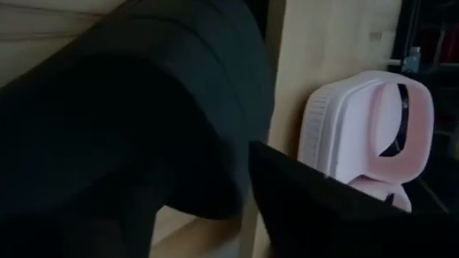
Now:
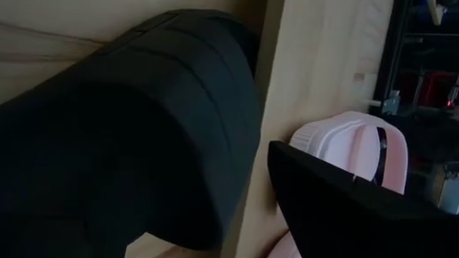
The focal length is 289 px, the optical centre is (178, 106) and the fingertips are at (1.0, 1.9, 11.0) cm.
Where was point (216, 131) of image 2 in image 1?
[227, 96]
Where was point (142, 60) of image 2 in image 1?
[142, 26]
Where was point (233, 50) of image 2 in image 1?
[240, 10]
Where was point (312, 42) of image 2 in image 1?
[324, 1]
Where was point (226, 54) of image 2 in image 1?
[232, 15]
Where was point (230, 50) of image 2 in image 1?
[237, 10]
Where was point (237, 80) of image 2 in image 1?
[245, 42]
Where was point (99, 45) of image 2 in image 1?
[97, 18]
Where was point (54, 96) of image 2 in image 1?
[54, 72]
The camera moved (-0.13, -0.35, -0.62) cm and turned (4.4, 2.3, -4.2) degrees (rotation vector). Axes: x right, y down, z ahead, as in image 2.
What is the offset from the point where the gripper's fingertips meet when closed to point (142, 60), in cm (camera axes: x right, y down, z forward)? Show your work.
In image 1: (142, 26)
Lens distortion: small
Without the rotation = (142, 26) rotated by (-4.4, -2.3, 4.2) degrees = (136, 46)
Parallax in y = 46 - 60 = -14 px
Pixels from centre = 46 - 106 = -60 px
Depth = (focal length * move down - pixels from centre * move ahead) / parallax = (289 * (-0.35) - (-60) * (-0.62)) / (-14) = (-101.15 - 37.2) / (-14) = -138.35 / (-14) = 9.9 cm
Right of the camera = (x - centre x) * depth / focal length = (142 - 178) * 9.9 / 289 = -1.2 cm
Down from the camera = (y - centre y) * depth / focal length = (60 - 106) * 9.9 / 289 = -1.6 cm
Offset = (right, down, depth) - fingertips = (-1.2, -1.6, 9.9) - (1.0, 1.9, 11.0) = (-2.2, -3.5, -1.1) cm
Between the fingers? no
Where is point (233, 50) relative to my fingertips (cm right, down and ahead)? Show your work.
In image 1: (240, 10)
Lens distortion: small
Without the rotation = (240, 10) rotated by (-4.4, -2.3, 4.2) degrees = (233, 39)
Parallax in y = 39 - 50 = -11 px
Pixels from centre = 39 - 106 = -67 px
Depth = (focal length * move down - pixels from centre * move ahead) / parallax = (289 * (-0.35) - (-67) * (-0.62)) / (-11) = (-101.15 - 41.54) / (-11) = -142.69 / (-11) = 13.0 cm
Right of the camera = (x - centre x) * depth / focal length = (233 - 178) * 13.0 / 289 = 2.5 cm
Down from the camera = (y - centre y) * depth / focal length = (50 - 106) * 13.0 / 289 = -2.5 cm
Offset = (right, down, depth) - fingertips = (2.5, -2.5, 13.0) - (1.0, 1.9, 11.0) = (1.5, -4.4, 2.0) cm
Between the fingers? no
